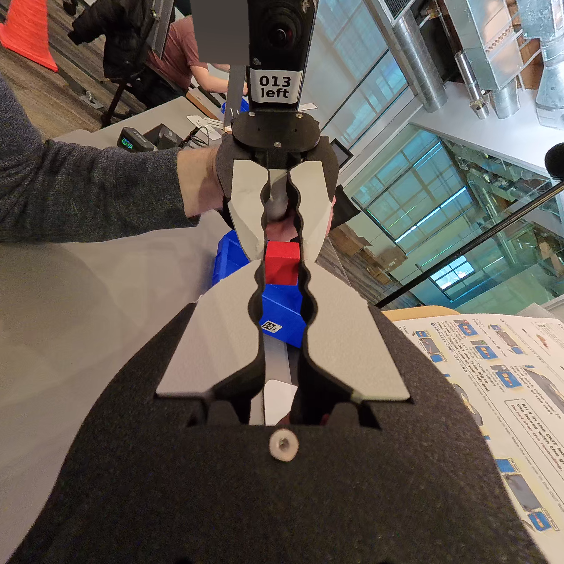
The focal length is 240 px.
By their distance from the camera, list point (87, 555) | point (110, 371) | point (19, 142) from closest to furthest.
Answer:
point (87, 555) < point (19, 142) < point (110, 371)

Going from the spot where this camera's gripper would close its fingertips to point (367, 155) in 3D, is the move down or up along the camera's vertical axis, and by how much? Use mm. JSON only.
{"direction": "up", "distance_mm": 2541}

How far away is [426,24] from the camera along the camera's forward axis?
339.4 centimetres

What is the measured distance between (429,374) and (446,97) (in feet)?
18.338

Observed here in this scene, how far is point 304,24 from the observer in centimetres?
14.3

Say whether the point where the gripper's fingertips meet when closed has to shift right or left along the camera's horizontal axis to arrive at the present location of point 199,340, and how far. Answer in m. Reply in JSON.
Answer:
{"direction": "left", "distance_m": 0.028}

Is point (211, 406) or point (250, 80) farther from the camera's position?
point (250, 80)

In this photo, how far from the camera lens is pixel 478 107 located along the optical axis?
3.146 meters

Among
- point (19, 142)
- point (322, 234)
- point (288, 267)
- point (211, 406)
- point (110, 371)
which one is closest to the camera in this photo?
point (211, 406)

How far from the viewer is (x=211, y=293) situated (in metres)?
0.098

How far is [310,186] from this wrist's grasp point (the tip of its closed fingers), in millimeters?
72

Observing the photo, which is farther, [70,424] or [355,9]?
[355,9]

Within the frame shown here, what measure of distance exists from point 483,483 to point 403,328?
39.5cm

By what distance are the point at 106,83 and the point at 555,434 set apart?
11.976 feet

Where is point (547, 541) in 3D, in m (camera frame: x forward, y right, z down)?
(0.224, 0.251, 0.245)

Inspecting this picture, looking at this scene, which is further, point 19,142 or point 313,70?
point 313,70

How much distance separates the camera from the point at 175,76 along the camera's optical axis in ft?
5.663

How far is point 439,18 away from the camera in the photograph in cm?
331.7

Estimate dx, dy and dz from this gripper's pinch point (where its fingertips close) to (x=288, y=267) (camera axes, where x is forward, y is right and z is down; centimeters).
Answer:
(-0.3, 0.3, 0.2)

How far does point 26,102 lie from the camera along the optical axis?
59.13 inches

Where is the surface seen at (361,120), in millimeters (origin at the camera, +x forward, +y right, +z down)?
(4690, 1575, -3199)

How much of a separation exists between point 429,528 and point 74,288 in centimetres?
41.3

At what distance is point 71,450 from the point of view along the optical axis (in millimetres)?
51

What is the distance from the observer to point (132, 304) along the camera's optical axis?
360 millimetres

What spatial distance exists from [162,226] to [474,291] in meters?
6.315

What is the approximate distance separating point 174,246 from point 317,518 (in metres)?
0.533

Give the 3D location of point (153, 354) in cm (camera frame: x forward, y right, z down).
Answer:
(7.2, -3.9, 2.2)
